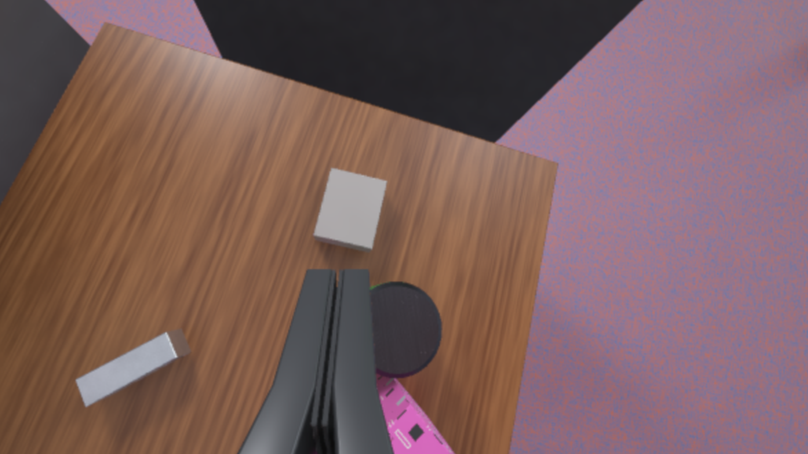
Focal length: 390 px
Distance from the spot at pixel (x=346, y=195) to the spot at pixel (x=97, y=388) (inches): 11.0
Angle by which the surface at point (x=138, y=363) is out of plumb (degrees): 90
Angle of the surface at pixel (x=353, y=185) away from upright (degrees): 90
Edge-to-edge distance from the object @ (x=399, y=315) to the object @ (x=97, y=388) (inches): 6.2
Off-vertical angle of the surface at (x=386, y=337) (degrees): 90
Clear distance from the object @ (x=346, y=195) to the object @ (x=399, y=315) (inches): 1.4
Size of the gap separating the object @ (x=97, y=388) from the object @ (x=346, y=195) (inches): 6.2
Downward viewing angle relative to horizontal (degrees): 76
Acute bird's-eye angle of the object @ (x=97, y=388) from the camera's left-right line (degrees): 30
